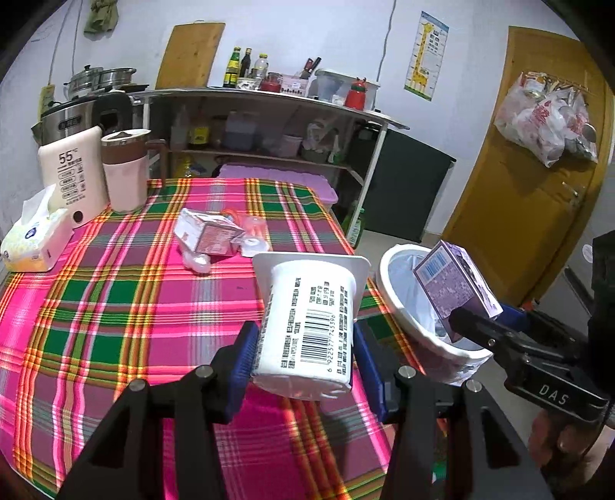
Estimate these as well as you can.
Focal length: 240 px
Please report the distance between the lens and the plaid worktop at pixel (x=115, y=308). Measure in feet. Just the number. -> 0.6
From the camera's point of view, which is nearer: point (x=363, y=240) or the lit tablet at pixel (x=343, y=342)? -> lit tablet not found
